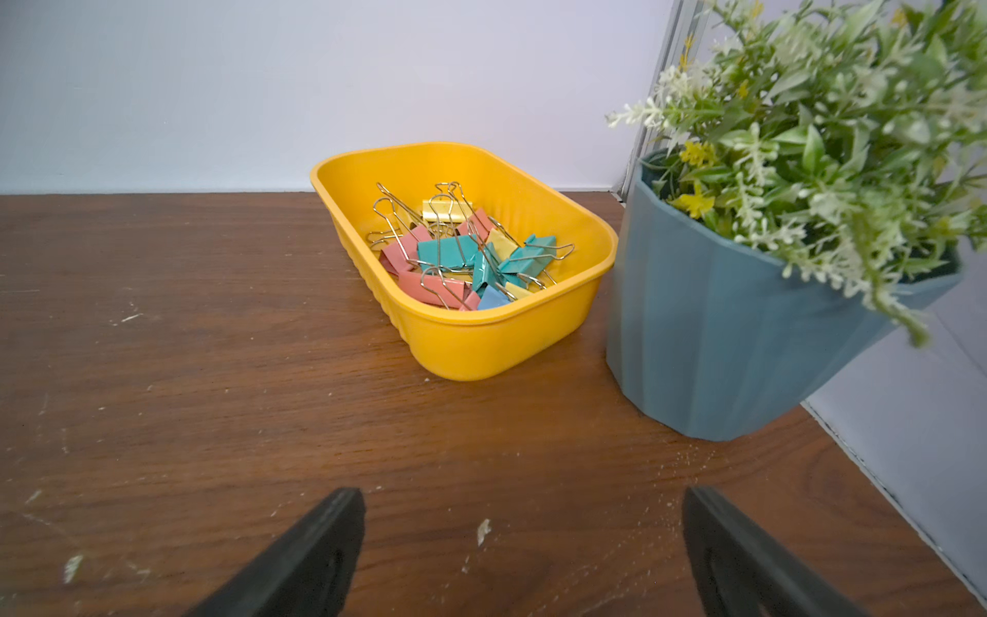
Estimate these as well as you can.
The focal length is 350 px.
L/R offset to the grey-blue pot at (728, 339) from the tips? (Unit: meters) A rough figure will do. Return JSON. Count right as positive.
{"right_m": 0.10}

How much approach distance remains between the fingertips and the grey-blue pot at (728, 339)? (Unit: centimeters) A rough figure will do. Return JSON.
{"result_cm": 7}

